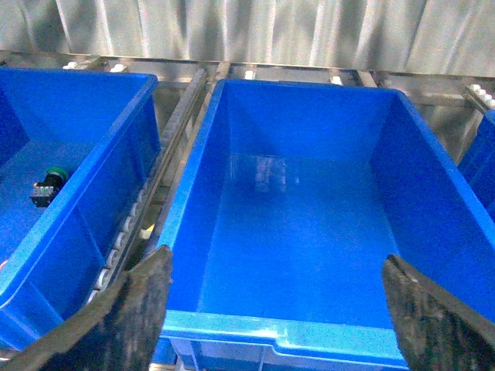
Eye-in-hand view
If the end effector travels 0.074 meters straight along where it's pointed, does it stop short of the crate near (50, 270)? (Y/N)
Y.
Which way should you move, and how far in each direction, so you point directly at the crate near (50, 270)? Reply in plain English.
Relative to where the gripper currently aims, the crate near (50, 270) lies 0.220 meters to the left and 0.170 meters down.
